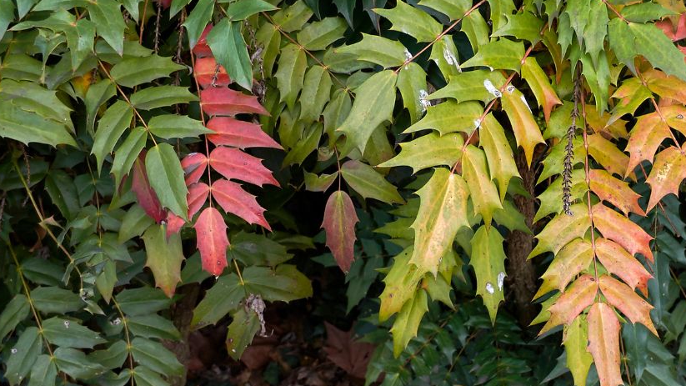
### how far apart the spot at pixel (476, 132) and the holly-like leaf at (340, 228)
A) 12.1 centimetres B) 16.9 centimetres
B)

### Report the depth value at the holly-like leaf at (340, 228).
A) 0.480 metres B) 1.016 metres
B)

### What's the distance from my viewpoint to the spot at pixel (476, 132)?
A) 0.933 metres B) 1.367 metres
A)

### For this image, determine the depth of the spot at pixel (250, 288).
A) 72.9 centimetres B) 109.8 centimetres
B)

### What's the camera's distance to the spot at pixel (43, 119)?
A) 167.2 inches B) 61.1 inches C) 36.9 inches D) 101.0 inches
C)

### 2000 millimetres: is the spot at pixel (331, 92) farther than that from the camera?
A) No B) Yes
A)

